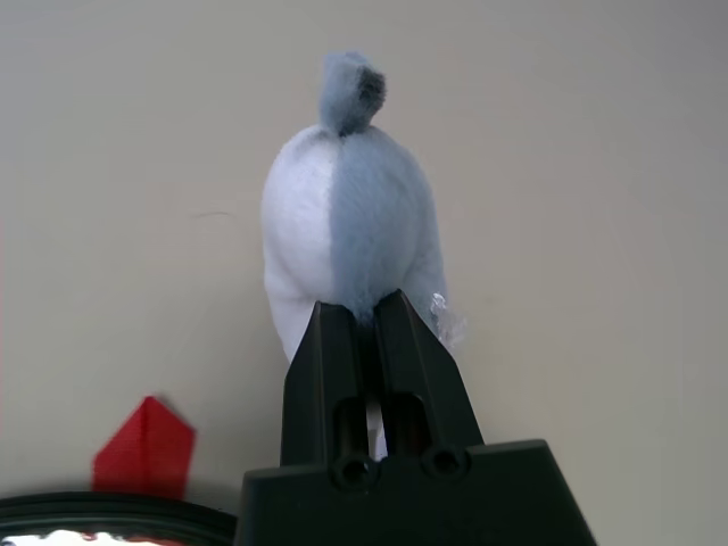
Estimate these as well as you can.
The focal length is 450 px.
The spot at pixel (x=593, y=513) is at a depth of 172 millimeters.
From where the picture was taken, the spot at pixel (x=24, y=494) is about 119 millimeters away.
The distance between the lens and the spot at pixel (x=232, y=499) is 133 millimeters.
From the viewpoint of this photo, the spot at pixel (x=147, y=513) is 121 millimeters away.
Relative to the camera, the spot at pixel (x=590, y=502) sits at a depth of 174 millimeters.
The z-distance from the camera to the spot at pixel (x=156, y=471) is 128 millimeters.
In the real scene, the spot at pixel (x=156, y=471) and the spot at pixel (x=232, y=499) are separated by 24 millimeters, point to point.
